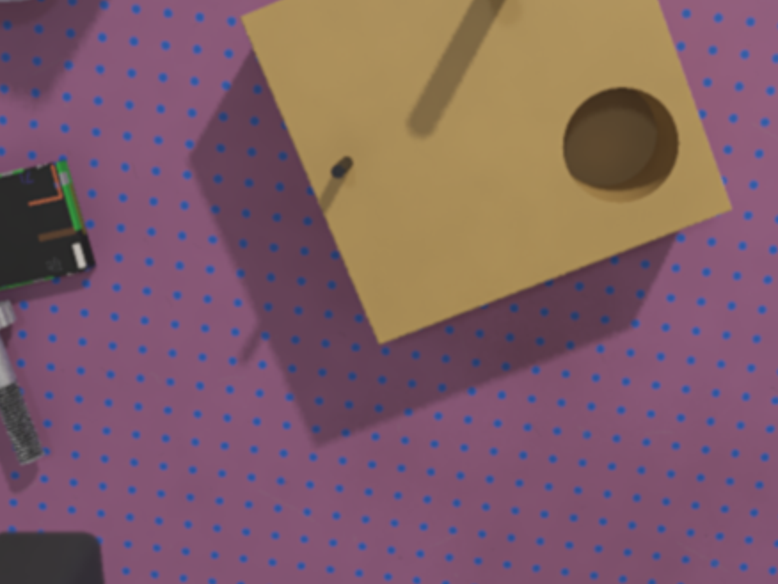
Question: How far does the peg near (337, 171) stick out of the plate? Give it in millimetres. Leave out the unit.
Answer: 28

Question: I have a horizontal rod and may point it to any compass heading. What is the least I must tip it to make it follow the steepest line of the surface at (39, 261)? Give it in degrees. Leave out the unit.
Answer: 0

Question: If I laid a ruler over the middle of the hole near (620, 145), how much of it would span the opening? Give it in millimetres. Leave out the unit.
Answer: 44

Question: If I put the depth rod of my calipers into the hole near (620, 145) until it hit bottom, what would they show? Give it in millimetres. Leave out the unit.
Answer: 49

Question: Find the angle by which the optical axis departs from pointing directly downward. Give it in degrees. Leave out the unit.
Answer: 14

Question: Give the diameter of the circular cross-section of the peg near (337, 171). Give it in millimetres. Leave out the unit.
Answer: 5

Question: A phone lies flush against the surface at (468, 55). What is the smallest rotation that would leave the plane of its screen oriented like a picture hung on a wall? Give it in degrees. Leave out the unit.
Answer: 90

